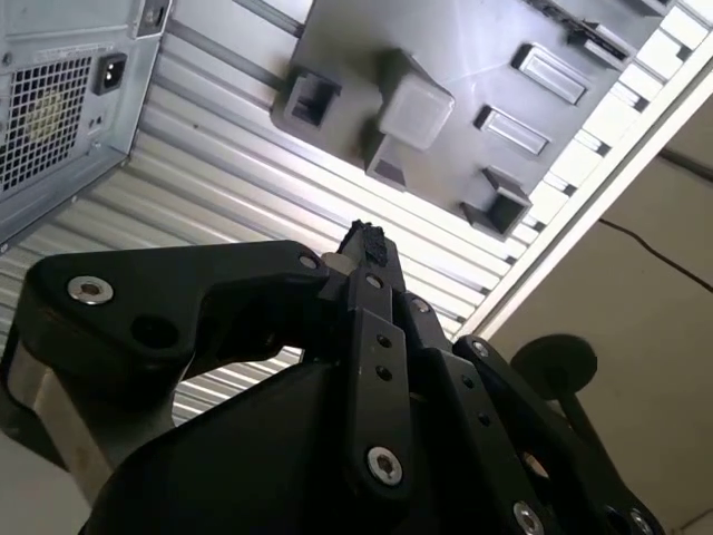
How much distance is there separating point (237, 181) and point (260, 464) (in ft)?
1.086

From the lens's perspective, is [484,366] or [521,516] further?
[484,366]

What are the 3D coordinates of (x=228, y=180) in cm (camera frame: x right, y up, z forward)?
(-10.5, 7.2, 36.5)

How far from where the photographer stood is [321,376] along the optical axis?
8.4cm

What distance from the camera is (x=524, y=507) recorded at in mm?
65

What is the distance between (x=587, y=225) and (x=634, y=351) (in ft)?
4.886

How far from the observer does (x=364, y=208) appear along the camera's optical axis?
38.1 cm

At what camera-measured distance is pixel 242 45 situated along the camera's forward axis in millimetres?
313

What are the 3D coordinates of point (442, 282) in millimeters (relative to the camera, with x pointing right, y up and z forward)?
(84, -15, 424)

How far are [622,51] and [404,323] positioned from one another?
0.283m

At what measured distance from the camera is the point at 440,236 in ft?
1.303

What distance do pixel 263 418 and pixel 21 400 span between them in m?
0.041

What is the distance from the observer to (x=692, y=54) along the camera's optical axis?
0.317 m

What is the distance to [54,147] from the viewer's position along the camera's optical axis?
0.260m

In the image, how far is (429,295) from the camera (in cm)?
43.2

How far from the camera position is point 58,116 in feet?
0.819

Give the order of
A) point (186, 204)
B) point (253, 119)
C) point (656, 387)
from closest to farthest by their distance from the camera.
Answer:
point (253, 119), point (186, 204), point (656, 387)

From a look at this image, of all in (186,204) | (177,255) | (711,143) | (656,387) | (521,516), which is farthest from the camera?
(656,387)

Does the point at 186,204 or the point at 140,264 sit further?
the point at 186,204

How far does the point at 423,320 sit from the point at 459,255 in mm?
305

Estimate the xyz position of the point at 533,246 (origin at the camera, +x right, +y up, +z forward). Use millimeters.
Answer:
(164, 18, 404)

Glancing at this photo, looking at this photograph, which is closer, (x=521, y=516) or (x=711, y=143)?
(x=521, y=516)

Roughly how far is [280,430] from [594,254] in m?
1.496
